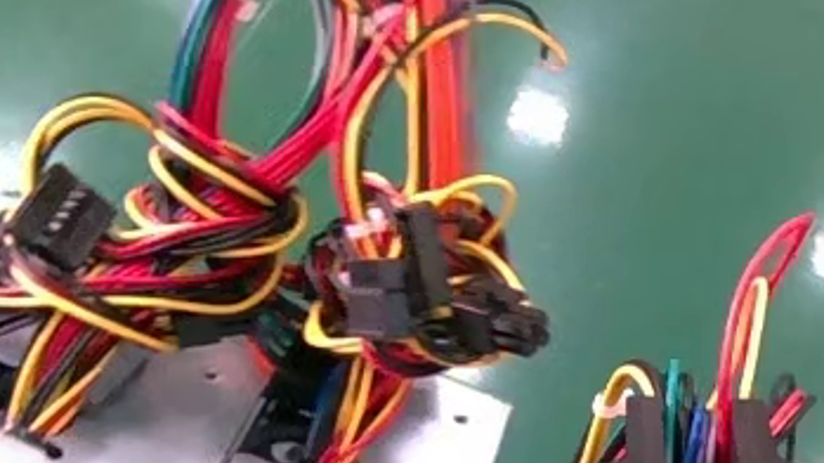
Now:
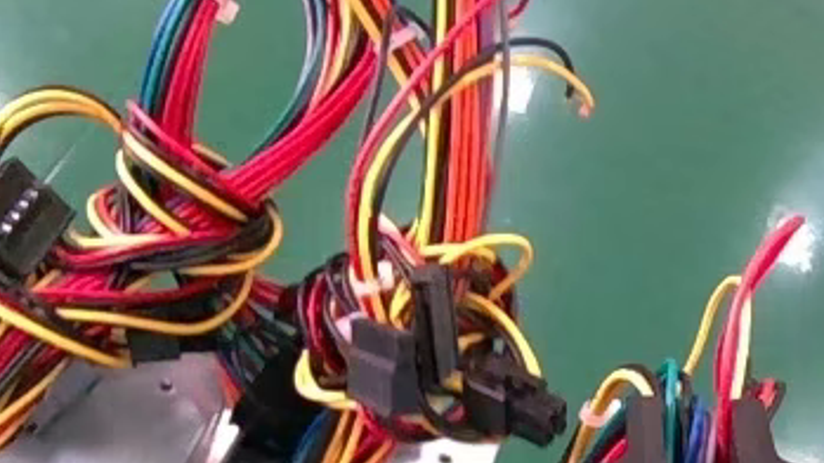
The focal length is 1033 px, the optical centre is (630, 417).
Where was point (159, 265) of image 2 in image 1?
[194, 250]
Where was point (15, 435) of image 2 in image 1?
[74, 418]
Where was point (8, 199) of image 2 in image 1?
[55, 200]
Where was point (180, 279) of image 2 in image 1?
[213, 263]
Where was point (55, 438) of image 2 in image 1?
[110, 420]
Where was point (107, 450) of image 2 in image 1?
[157, 431]
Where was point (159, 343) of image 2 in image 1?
[200, 324]
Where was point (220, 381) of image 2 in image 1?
[257, 364]
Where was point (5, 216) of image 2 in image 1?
[54, 215]
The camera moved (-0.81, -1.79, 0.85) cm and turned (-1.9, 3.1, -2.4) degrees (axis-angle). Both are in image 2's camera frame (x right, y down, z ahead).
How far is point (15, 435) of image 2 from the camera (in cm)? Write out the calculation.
Same point in image 1: (74, 418)
Lens distortion: small
With the camera's turn undone = (74, 418) rotated by (1.9, -3.1, 2.4) degrees = (0, 358)
Disparity in y = 358 − 435 = -77 px
Pixels from centre = 358 − 417 = -59 px
Depth = (focal length × move down − pixels from centre × move ahead) ÷ disparity = (1033 × (-1.79) − (-59) × 0.85) ÷ (-77) = (-1849.07 − (-50.15)) ÷ (-77) = -1798.92 ÷ (-77) = 23.4 cm
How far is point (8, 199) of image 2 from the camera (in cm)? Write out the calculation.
Same point in image 1: (55, 200)
Lens distortion: small
With the camera's turn undone = (55, 200) rotated by (1.9, -3.1, 2.4) degrees = (-15, 130)
Disparity in y = 130 − 199 = -69 px
Pixels from centre = 130 − 417 = -287 px
Depth = (focal length × move down − pixels from centre × move ahead) ÷ disparity = (1033 × (-1.79) − (-287) × 0.85) ÷ (-69) = (-1849.07 − (-243.95)) ÷ (-69) = -1605.12 ÷ (-69) = 23.3 cm
